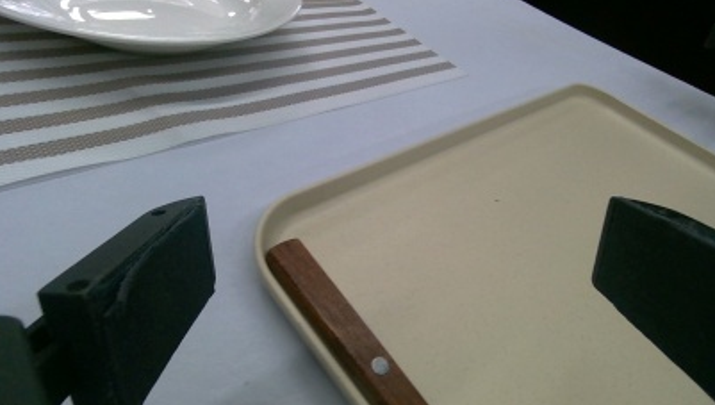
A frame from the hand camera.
Looking through the camera, pixel (320, 293) is about 144 millimeters away.
From the lens, pixel (580, 165) is about 278 millimeters away.
Pixel (268, 25) sits 247 millimeters from the camera.
Pixel (320, 293) and pixel (482, 216) are 112 millimeters apart.
